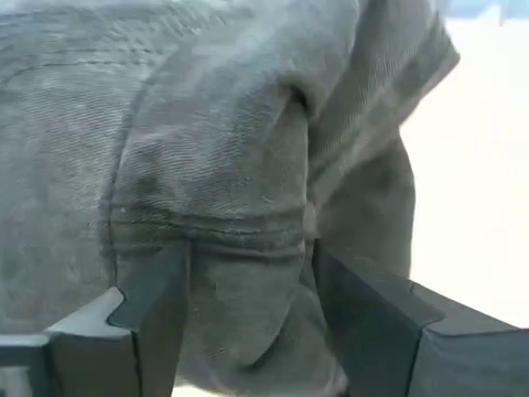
### How far would my fingertips travel in a straight line to get to the hat near (205, 143)?
I'd put it at 40 millimeters.

